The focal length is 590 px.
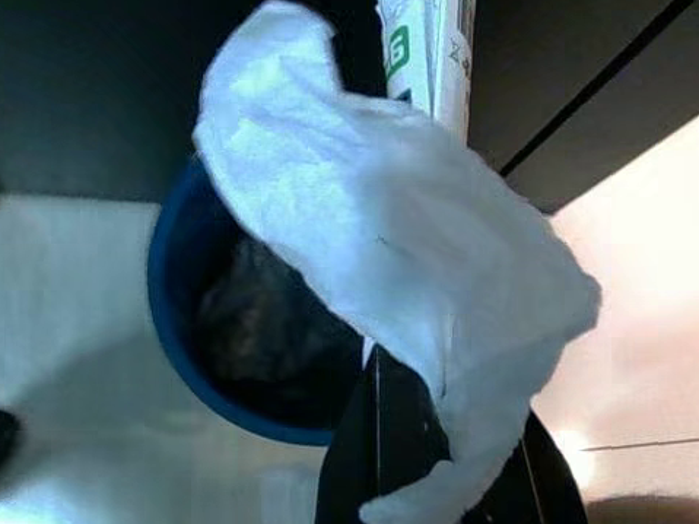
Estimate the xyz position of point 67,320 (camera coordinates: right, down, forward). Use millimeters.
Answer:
(-347, 72, 745)

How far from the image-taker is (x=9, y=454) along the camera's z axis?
0.69 m

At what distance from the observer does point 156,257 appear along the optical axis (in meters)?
0.49

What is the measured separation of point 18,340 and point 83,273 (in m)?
0.11

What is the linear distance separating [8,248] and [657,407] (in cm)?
94.7

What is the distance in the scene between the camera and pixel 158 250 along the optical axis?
1.613 feet

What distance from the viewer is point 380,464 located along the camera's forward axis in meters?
0.07

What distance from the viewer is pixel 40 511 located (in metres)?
0.69

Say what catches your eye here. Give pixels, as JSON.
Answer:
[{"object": "crumpled white wrapper", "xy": [387, 245]}, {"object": "bucket", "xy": [190, 342]}]

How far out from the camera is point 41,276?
75.6 centimetres

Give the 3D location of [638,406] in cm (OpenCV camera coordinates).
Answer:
(44.5, 22.2, 88.6)

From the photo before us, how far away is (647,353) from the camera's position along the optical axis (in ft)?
3.00

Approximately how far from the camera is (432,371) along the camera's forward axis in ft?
0.25
